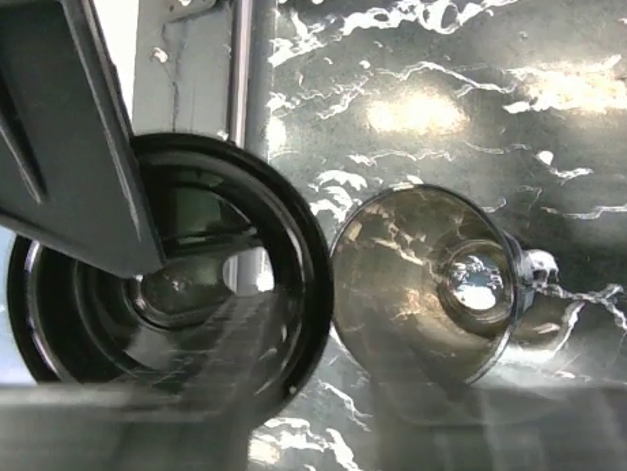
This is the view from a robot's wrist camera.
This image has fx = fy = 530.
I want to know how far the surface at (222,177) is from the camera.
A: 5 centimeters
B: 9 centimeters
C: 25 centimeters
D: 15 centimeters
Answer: D
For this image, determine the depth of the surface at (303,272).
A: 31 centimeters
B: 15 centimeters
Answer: B
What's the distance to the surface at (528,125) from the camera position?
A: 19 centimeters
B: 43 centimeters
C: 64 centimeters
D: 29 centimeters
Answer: D
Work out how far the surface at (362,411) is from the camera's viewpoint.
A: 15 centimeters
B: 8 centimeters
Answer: B
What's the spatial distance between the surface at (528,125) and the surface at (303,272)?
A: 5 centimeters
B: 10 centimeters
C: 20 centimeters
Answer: C
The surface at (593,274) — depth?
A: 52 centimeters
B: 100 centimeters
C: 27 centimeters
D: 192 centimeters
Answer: C
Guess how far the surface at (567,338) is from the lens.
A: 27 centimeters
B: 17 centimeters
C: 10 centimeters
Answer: A
